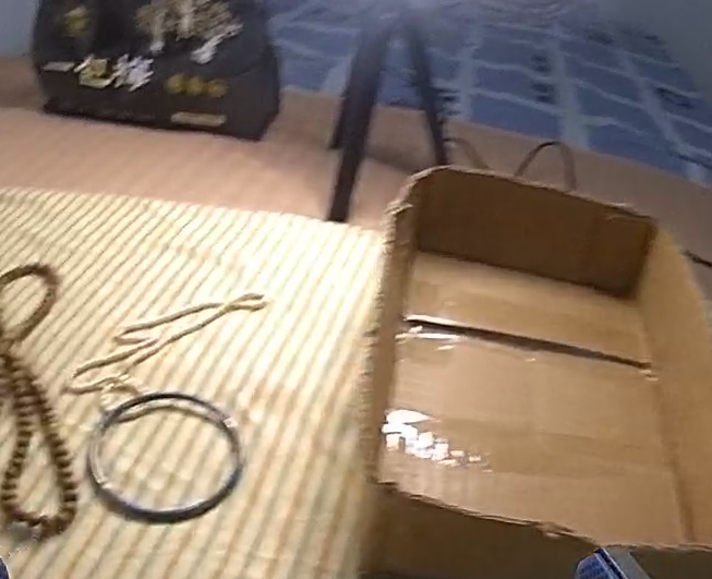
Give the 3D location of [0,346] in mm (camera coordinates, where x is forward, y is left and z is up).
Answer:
(333, 195, -28)

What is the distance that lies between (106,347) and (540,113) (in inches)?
24.25

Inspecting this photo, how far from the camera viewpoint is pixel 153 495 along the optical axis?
273mm

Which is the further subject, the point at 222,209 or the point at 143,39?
the point at 143,39

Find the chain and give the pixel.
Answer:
(204,317)

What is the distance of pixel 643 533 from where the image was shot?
0.273 metres

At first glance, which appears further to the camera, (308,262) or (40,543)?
(308,262)

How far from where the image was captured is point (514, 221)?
1.413 ft

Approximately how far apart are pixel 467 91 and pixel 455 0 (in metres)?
0.454

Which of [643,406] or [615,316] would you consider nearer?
[643,406]

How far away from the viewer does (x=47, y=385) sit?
316 mm

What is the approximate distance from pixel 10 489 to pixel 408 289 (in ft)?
0.828

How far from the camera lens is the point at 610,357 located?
380 mm

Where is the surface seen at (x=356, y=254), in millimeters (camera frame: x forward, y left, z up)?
(445, 0, 23)

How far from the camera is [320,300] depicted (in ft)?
1.313

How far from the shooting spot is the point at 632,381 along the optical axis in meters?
0.366

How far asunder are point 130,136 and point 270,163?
136 mm

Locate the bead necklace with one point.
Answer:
(12, 385)

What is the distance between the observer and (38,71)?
57.9 centimetres

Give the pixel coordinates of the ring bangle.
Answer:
(167, 458)
